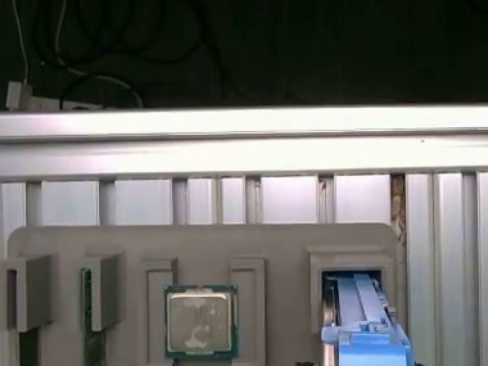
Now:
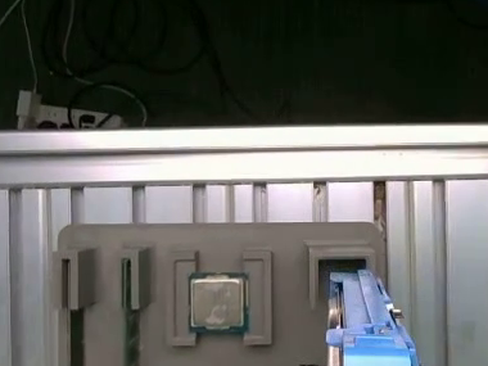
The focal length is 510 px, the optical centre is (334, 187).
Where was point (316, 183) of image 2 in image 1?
[321, 176]
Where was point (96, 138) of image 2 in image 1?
[58, 122]
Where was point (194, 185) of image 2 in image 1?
[174, 179]
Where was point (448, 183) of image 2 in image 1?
[481, 176]
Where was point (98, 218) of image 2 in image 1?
[58, 219]
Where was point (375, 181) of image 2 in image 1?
[392, 174]
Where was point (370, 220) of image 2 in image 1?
[386, 221]
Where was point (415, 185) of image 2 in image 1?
[440, 179]
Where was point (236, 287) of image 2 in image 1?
[223, 303]
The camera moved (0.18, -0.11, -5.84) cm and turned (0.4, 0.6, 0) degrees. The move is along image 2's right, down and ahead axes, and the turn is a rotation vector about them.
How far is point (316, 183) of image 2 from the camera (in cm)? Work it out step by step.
Same point in image 1: (321, 176)
Lens distortion: small
Without the rotation = (321, 176) rotated by (-0.4, -0.6, 0) degrees = (316, 180)
Parallax in y = 180 - 183 = -3 px, too small to triangulate
Estimated depth: about 34.0 cm
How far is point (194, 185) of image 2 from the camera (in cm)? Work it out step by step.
Same point in image 1: (174, 179)
Lens distortion: small
Without the rotation = (174, 179) rotated by (-0.4, -0.6, 0) degrees = (168, 183)
Parallax in x = 168 - 194 = -26 px
Pixels from centre = 168 - 334 = -166 px
Depth = (focal length * move right - pixels from centre * move ahead) / parallax = (510 * 0.18 - (-166) * (-5.84)) / (-26) = (91.8 - 969.44) / (-26) = -877.64 / (-26) = 33.8 cm
